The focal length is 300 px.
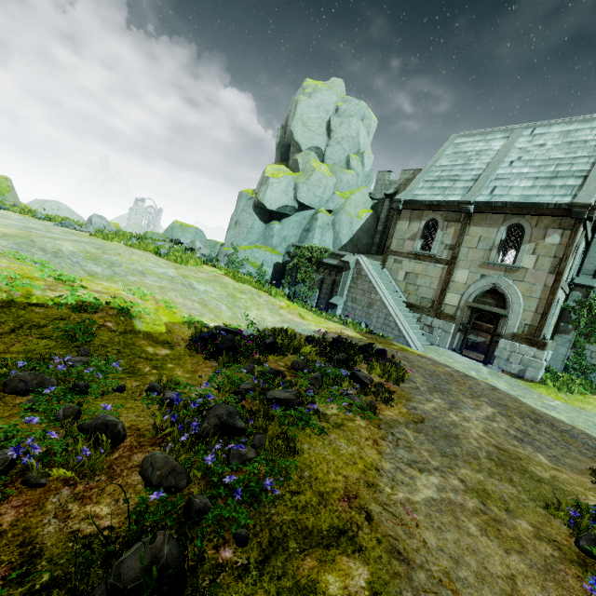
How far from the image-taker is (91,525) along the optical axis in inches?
97.2

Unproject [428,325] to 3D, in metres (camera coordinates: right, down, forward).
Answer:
(6.96, 1.46, 15.84)

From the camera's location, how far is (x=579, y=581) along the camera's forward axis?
10.4ft

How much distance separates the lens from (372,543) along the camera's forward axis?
2.99 meters

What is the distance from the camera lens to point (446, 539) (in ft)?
10.8

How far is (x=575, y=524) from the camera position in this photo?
3.94 metres

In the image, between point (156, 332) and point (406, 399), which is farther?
point (406, 399)

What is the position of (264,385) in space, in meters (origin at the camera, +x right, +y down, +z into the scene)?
(-0.62, 1.63, 5.58)

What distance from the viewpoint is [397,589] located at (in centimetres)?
259

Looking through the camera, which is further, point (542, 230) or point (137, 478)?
point (542, 230)

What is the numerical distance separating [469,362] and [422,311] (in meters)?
3.49

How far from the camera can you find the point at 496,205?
1417 centimetres

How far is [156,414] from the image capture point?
3.92 meters

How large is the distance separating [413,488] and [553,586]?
4.86 ft

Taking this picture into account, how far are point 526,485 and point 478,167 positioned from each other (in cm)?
1712

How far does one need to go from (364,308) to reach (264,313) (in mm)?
5911

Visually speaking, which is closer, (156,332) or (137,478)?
(137,478)

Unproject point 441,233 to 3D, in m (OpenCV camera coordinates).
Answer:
(7.79, -3.50, 16.12)

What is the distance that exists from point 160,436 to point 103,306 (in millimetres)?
3643

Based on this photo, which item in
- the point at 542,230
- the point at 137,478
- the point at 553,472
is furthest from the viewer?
the point at 542,230

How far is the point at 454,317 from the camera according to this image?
49.3 ft

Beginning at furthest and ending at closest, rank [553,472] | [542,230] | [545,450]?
[542,230] → [545,450] → [553,472]

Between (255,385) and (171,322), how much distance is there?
138 inches
